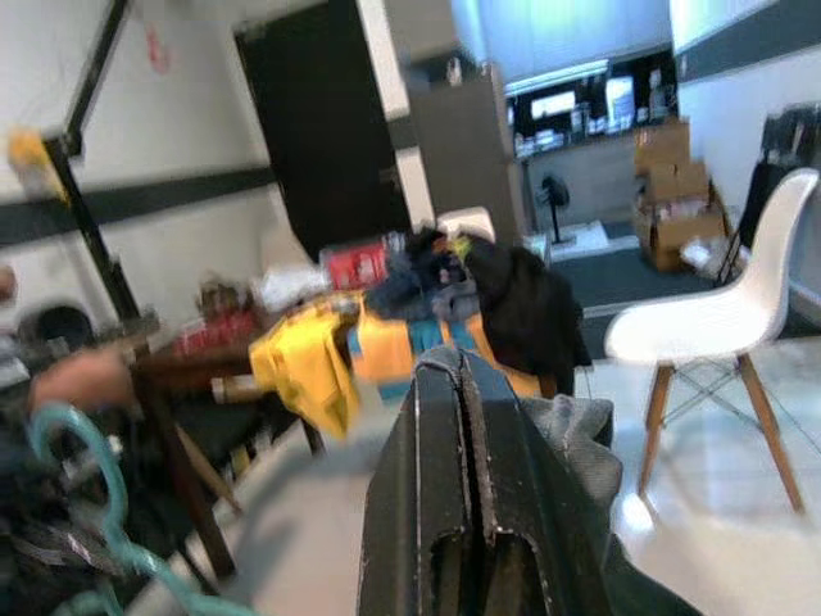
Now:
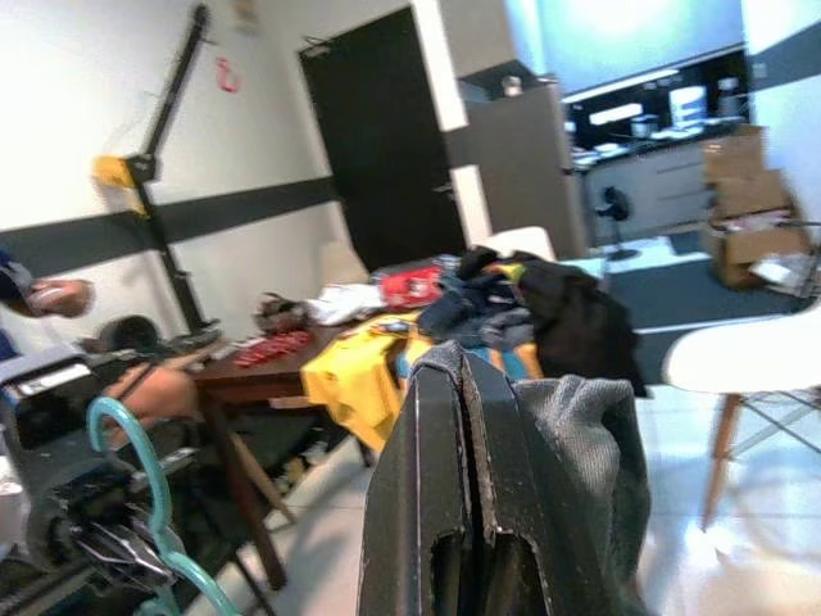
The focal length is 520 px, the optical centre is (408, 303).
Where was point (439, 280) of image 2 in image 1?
[386, 256]
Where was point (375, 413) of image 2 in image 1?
[324, 394]
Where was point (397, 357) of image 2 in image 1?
[346, 335]
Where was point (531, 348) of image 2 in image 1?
[479, 322]
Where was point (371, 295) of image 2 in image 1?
[316, 274]
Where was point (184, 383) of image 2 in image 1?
[118, 371]
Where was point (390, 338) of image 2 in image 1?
[338, 315]
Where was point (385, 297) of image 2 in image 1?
[331, 274]
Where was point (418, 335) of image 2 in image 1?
[367, 312]
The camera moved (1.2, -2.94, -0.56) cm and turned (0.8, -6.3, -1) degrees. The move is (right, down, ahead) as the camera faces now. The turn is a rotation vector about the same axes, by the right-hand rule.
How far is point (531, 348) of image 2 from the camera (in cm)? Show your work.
Match in image 1: (479, 322)
Lens distortion: small
Corrected for the turn = (479, 322) rotated by (-0.8, 6.3, 1) degrees = (538, 332)
Parallax in y = 332 − 348 = -16 px
Pixels from centre = 332 − 303 = 29 px
Depth = (focal length × move down − pixels from centre × move ahead) / parallax = (520 × (-2.94) − 29 × (-0.56)) / (-16) = (-1528.8 − (-16.24)) / (-16) = -1512.56 / (-16) = 94.5 cm
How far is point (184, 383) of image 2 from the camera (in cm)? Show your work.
Match in image 1: (118, 371)
Lens distortion: small
Corrected for the turn = (118, 371) rotated by (-0.8, 6.3, 1) degrees = (187, 370)
Parallax in y = 370 − 383 = -13 px
Pixels from centre = 370 − 303 = 67 px
Depth = (focal length × move down − pixels from centre × move ahead) / parallax = (520 × (-2.94) − 67 × (-0.56)) / (-13) = (-1528.8 − (-37.52)) / (-13) = -1491.28 / (-13) = 114.7 cm
